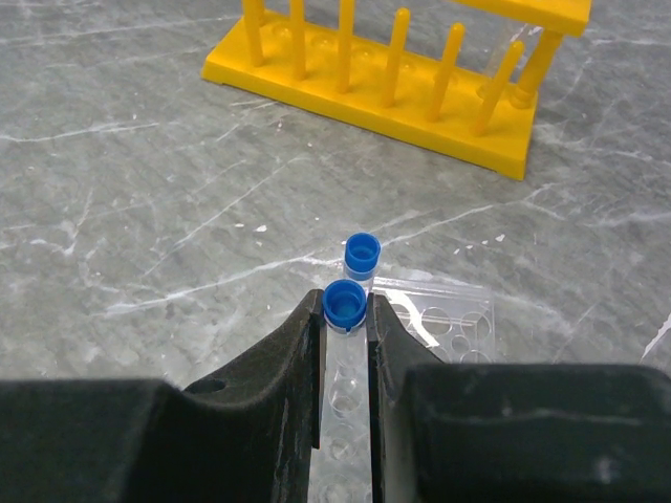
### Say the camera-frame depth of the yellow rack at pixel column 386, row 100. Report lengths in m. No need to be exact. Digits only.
0.30

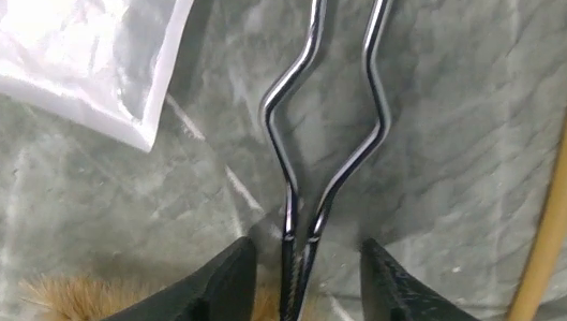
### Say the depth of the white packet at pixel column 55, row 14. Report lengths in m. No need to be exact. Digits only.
0.12

